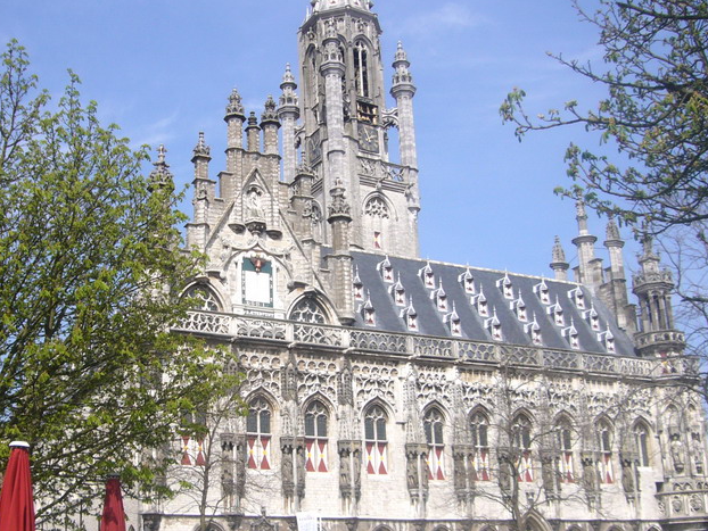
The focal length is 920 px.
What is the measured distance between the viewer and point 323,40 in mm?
60955

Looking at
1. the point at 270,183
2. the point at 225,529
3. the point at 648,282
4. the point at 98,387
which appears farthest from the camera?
the point at 648,282

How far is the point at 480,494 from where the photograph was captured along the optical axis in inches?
1415

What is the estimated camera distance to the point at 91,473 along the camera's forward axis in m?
16.3

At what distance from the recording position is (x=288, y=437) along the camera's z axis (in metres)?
32.2

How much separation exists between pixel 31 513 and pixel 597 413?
33.1m

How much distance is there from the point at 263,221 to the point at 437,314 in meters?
10.2

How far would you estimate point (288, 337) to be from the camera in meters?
33.3

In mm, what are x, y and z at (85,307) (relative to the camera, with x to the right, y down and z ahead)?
(-4649, 726, 15641)

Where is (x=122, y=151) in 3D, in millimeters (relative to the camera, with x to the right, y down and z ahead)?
(-4547, -2231, 17920)

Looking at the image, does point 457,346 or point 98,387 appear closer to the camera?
point 98,387

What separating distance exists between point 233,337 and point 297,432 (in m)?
4.18

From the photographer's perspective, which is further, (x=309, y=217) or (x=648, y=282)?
(x=648, y=282)

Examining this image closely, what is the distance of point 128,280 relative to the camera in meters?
17.1

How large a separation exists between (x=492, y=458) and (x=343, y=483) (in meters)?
7.29

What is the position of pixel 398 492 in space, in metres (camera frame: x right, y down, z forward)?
(1.70, 8.58, 34.25)

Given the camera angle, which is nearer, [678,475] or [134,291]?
[134,291]

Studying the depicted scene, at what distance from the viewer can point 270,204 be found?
35472mm

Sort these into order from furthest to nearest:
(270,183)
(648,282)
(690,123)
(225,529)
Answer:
(648,282)
(270,183)
(225,529)
(690,123)

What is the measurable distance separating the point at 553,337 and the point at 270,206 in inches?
649

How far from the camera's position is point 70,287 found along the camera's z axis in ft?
55.0

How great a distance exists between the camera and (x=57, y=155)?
57.6ft

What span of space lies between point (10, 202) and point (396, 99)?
4833cm
